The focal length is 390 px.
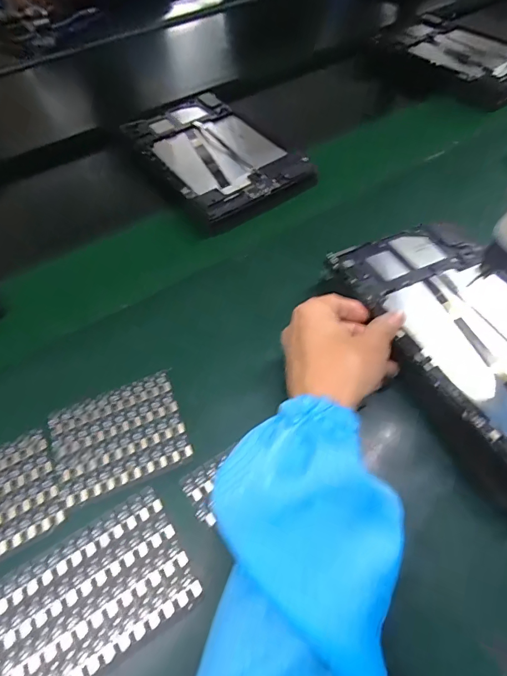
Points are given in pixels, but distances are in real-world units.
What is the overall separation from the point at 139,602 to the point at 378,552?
0.164 metres

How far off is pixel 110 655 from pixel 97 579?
4.3 centimetres

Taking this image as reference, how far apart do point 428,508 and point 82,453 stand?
265 millimetres

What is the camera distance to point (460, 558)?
258 mm

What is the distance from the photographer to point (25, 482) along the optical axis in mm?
296

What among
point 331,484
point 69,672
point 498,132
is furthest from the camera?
point 498,132

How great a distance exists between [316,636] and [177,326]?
0.851ft

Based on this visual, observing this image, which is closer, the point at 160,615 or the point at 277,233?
the point at 160,615

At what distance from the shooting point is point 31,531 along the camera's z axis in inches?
10.90

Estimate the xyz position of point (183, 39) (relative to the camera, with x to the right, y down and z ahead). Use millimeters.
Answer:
(-134, -571, 740)

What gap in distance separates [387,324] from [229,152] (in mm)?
317

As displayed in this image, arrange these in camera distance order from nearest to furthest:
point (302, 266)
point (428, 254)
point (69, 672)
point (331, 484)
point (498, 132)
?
1. point (331, 484)
2. point (69, 672)
3. point (428, 254)
4. point (302, 266)
5. point (498, 132)

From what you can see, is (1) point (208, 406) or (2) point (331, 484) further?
(1) point (208, 406)

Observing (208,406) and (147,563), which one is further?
(208,406)

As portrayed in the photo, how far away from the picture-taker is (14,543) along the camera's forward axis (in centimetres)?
27.3

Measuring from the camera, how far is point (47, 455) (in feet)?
0.999

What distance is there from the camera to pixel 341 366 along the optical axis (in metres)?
0.245

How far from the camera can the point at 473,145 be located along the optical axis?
1.873 feet

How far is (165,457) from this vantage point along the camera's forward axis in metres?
0.301

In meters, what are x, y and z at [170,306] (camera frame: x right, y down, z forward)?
(-0.081, -0.031, 0.377)

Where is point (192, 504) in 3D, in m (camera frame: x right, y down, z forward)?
(-0.045, 0.122, 0.283)

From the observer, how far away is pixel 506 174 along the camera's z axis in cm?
47.6

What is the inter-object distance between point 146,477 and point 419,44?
0.718 metres
